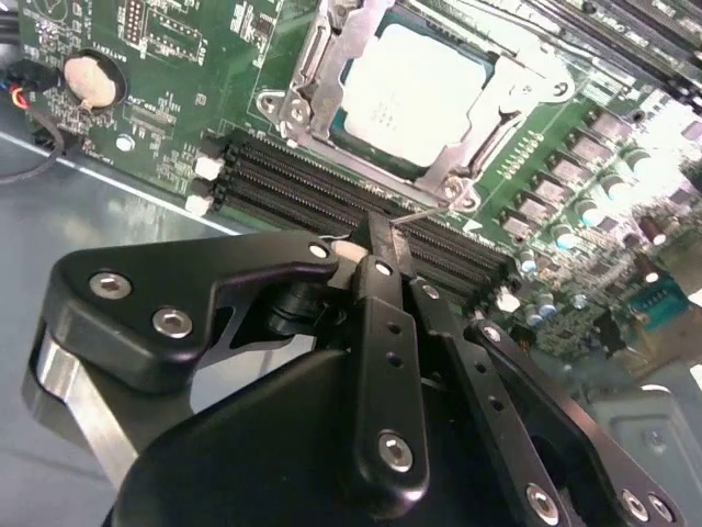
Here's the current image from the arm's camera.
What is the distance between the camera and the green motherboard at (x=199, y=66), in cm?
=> 16.8 centimetres
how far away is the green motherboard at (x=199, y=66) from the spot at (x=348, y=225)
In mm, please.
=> 92 millimetres
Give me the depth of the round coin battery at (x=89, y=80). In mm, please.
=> 170 millimetres
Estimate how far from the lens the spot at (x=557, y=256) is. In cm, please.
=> 20.9 centimetres
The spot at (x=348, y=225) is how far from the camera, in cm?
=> 20.7 centimetres
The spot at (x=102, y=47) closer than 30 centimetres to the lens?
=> yep
